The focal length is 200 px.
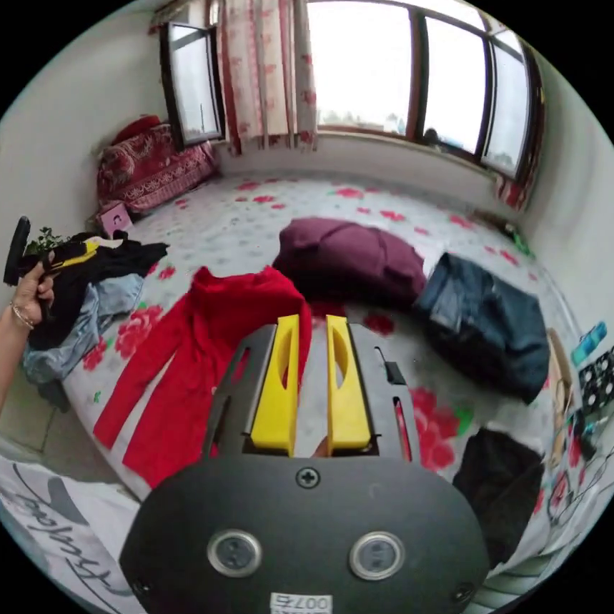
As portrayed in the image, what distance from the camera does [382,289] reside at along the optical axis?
1.915 feet

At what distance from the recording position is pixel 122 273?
0.652 meters

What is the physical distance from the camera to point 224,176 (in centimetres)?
194.5

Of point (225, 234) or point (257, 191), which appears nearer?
point (225, 234)

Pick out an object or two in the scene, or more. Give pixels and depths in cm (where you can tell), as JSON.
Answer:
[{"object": "curtained window", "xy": [385, 66]}, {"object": "flower-printed bed sheet", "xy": [357, 194], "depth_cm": 143.1}, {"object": "maroon folded garment", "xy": [346, 255], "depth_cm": 59.8}]

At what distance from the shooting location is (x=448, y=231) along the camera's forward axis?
1.151 meters

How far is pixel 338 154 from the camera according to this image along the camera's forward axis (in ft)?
5.244

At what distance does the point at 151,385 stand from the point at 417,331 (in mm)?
820

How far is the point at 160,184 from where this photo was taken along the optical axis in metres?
1.357

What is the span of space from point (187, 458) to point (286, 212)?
126.0cm

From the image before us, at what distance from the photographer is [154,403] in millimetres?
393

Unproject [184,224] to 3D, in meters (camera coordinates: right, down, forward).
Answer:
(-0.810, -0.573, 1.136)

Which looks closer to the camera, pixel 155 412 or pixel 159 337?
pixel 155 412

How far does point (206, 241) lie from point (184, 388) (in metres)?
0.786

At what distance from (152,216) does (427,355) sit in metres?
2.114

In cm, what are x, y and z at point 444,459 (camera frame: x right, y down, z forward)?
(34.2, 35.7, 32.7)

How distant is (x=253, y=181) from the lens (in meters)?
1.704

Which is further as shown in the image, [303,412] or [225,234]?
[225,234]
